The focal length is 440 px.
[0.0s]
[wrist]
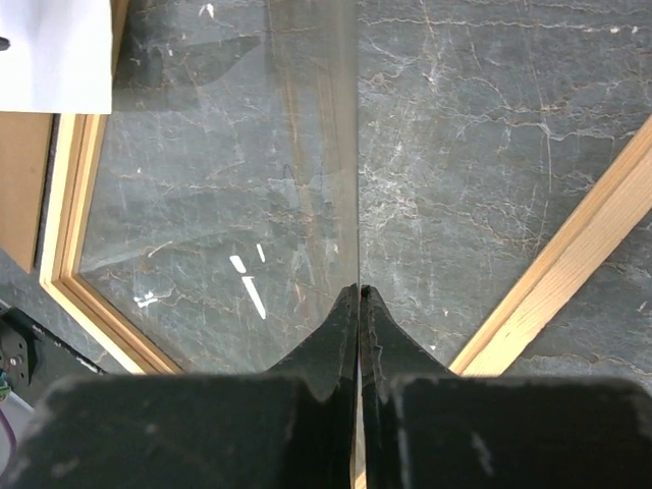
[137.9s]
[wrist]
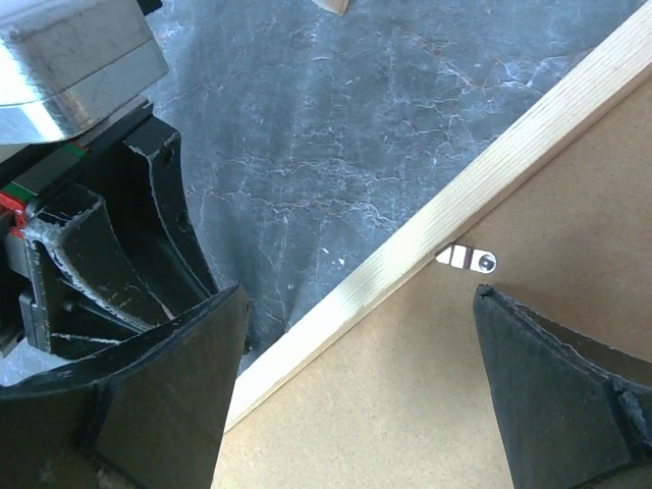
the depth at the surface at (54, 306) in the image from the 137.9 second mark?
approx. 17.0 cm
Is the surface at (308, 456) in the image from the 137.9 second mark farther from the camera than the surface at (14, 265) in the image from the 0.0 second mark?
no
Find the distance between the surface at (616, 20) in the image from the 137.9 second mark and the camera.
approx. 13.3 cm
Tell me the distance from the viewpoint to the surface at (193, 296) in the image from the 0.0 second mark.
approx. 34.1 cm
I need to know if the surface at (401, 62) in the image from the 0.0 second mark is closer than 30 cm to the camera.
yes
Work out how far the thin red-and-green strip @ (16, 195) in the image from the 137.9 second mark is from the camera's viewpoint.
approx. 13.6 cm
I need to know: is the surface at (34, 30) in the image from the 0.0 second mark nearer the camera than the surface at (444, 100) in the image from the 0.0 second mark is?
no
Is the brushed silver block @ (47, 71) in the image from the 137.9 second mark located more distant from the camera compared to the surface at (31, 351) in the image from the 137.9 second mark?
no
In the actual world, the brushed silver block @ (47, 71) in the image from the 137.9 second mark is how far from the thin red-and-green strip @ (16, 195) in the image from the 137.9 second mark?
approx. 5.6 cm
